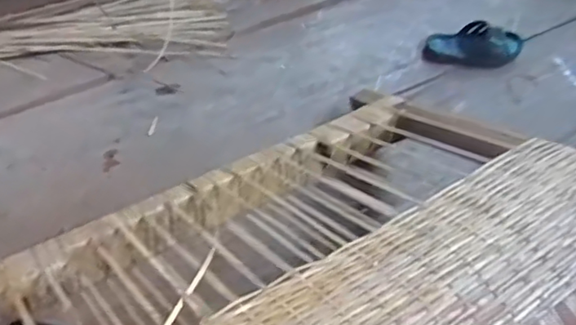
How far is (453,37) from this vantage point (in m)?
1.542

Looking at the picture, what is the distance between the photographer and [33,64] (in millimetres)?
1308

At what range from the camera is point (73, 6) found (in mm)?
1356

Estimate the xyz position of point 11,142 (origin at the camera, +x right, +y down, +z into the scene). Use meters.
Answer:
(-0.552, -0.040, 1.199)

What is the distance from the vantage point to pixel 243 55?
4.634 ft

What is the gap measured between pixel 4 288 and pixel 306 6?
1.078 m

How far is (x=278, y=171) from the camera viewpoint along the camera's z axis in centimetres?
102.3

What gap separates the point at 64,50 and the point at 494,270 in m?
1.034

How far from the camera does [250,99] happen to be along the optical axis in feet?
4.421

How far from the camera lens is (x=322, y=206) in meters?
0.991

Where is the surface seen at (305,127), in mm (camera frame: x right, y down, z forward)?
(40, -79, 1367)

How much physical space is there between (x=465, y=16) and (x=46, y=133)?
1.084 metres

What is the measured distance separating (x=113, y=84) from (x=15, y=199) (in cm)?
32.2

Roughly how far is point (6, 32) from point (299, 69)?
0.649 m

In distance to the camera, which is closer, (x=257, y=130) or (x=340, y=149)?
(x=340, y=149)

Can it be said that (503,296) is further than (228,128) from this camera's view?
No

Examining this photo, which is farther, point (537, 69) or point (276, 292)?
point (537, 69)

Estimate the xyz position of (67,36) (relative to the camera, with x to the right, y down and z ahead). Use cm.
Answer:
(-49.5, -28.2, 134.5)

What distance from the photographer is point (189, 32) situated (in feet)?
4.620

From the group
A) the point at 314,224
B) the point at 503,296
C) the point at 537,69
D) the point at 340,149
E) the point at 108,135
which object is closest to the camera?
the point at 503,296

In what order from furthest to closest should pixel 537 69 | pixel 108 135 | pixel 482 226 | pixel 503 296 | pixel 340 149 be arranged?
pixel 537 69 → pixel 108 135 → pixel 340 149 → pixel 482 226 → pixel 503 296

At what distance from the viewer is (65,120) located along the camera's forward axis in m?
1.237

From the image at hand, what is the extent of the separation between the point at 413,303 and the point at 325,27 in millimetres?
991
